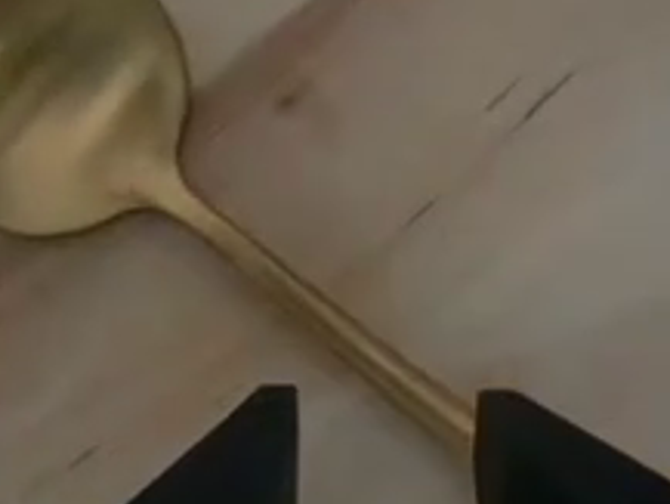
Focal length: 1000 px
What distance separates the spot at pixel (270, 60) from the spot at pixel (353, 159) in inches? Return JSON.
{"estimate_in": 0.7}
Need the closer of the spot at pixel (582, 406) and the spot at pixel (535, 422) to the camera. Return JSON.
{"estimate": "spot at pixel (535, 422)"}
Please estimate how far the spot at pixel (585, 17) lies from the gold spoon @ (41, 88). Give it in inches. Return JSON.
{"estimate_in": 3.0}
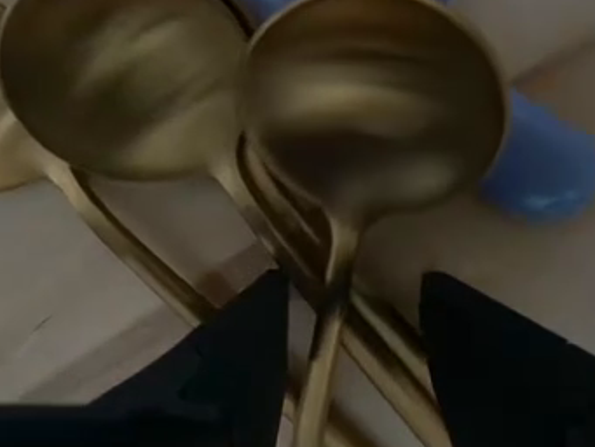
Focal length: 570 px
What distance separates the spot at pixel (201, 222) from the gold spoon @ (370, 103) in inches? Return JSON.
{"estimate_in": 1.6}
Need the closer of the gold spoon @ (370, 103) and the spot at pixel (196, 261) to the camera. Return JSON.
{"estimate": "gold spoon @ (370, 103)"}
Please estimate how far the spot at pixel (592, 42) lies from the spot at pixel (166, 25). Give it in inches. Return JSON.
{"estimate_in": 2.7}
